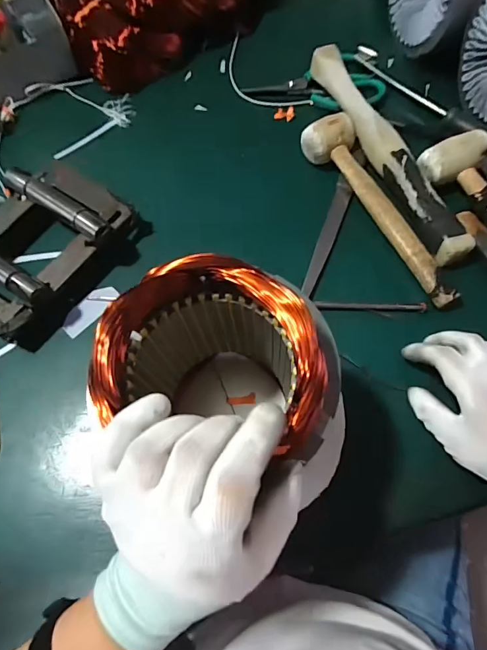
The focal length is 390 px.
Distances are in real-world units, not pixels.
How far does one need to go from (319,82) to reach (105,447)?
559 mm

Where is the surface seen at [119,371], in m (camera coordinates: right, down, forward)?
(-0.073, 0.030, 0.227)

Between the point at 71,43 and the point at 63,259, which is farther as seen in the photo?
the point at 71,43

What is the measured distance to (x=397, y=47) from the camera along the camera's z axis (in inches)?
25.29

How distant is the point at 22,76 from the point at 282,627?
73.7cm

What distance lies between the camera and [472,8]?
1.696 feet

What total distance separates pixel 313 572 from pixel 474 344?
0.306m

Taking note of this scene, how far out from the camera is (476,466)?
0.999 feet

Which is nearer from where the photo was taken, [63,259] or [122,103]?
[63,259]

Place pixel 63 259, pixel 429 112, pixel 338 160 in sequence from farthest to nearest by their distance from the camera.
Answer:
pixel 429 112
pixel 338 160
pixel 63 259

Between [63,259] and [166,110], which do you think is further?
[166,110]

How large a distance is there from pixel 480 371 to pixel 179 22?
60.1 cm

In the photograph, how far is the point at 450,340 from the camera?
357 millimetres

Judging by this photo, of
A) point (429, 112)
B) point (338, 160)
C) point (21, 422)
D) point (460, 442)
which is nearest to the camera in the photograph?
point (460, 442)

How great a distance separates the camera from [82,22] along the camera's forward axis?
0.592 meters

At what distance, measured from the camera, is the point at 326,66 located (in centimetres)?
54.7

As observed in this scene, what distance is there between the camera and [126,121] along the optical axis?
56.7 cm

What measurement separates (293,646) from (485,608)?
94.9 cm

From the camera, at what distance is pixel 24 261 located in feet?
1.578

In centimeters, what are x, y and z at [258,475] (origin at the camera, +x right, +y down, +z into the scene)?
(0.7, 6.8, 16.4)

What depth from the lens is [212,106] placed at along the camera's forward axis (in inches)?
22.84

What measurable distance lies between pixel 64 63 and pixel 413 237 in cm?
52.6

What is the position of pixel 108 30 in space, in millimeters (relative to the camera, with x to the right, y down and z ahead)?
(-183, -390, 588)
